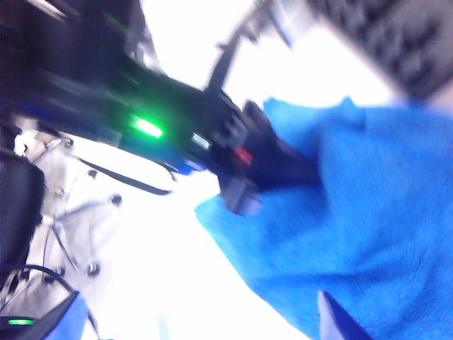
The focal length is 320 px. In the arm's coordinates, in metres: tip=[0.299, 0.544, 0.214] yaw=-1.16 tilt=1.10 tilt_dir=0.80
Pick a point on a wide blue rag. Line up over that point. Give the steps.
Wide blue rag: pixel (364, 236)
Where the gripper would land: (354, 308)
Error right in the picture ≈ 0.016 m
Error up in the picture ≈ 0.039 m
Picture right, in the arm's axes = (cos(yaw), sin(yaw)) = (cos(-1.16), sin(-1.16)) = (0.399, -0.917)
Picture up, in the arm's axes = (-sin(yaw), cos(yaw)) = (0.917, 0.399)
Move = error right × picture right + error up × picture up = 0.016 × (0.399, -0.917) + 0.039 × (0.917, 0.399) = (0.042, 0.001) m
New position = tip + move = (0.299, 0.544) + (0.042, 0.001) = (0.341, 0.545) m
Length of the move = √(0.042² + 0.001²) = 0.042 m
Lined up already (within 0.02 m)? 0.042 ≥ 0.02, so no
